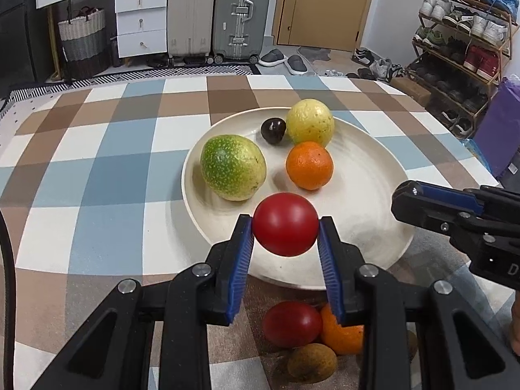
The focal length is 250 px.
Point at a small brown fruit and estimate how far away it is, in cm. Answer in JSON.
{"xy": [312, 362], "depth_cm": 11.1}
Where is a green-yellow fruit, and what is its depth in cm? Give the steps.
Position in the image: (233, 167)
Endpoints: (231, 201), (234, 134)
Size in pixels = sqrt((234 - 231)^2 + (201 - 134)^2) = 67 px
Real size: about 5.7 cm
Depth = focal length * real size / size in pixels = 250 * 5.7 / 67 = 21.3 cm
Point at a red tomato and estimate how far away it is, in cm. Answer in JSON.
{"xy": [285, 229], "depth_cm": 11.3}
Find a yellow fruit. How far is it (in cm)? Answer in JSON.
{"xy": [310, 122], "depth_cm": 26.8}
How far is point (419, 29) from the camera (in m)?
1.668
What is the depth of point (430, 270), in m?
0.199
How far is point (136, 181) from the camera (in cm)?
22.7
